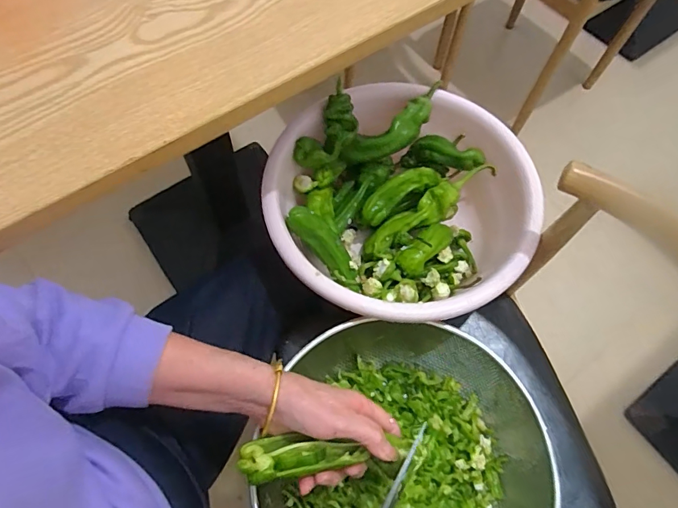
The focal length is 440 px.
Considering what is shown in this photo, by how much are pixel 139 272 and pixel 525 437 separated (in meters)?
0.520

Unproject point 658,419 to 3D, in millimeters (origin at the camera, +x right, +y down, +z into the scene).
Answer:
(639, 332, 906)

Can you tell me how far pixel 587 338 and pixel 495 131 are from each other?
2.159 ft

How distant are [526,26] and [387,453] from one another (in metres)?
1.439

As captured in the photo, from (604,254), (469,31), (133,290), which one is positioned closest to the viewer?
(133,290)

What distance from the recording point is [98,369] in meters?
0.334

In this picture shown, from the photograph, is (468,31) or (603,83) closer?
(603,83)

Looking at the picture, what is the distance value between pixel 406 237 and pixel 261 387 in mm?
320

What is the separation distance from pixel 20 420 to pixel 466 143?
577mm

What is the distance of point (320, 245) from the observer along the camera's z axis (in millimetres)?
549

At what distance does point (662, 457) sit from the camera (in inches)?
34.15

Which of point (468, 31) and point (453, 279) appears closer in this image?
point (453, 279)

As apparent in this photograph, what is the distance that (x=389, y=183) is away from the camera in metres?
0.596

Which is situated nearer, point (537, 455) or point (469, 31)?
point (537, 455)

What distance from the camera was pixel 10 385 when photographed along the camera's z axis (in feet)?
0.902

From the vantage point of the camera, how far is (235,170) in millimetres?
516

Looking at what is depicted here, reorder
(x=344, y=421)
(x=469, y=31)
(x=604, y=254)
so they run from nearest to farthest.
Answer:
(x=344, y=421) → (x=604, y=254) → (x=469, y=31)

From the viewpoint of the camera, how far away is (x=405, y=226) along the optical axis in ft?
1.993

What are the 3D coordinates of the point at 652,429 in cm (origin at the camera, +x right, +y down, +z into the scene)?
(62.2, 35.0, 90.0)

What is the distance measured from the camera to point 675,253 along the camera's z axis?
396 millimetres

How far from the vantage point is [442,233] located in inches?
23.48

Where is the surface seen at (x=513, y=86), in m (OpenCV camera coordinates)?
(0.611, -0.587, 1.555)

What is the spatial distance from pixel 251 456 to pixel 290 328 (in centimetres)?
22.6
